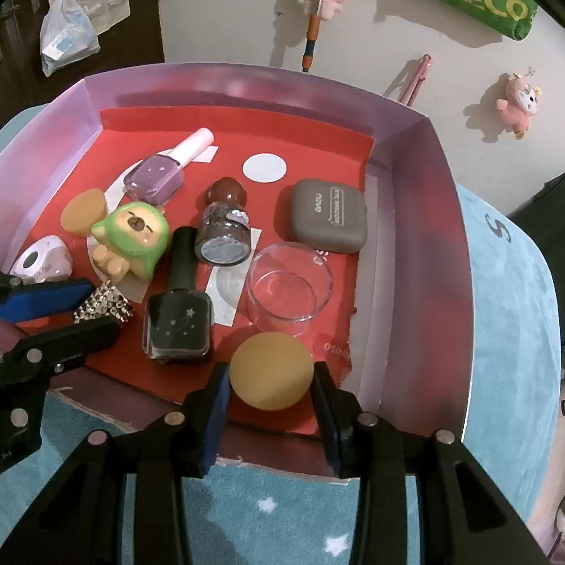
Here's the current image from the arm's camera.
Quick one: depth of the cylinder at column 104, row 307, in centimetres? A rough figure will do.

12

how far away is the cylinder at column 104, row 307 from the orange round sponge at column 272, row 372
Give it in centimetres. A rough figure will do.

9

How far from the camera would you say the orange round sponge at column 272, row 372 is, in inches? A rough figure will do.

4

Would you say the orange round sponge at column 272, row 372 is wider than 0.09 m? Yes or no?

no

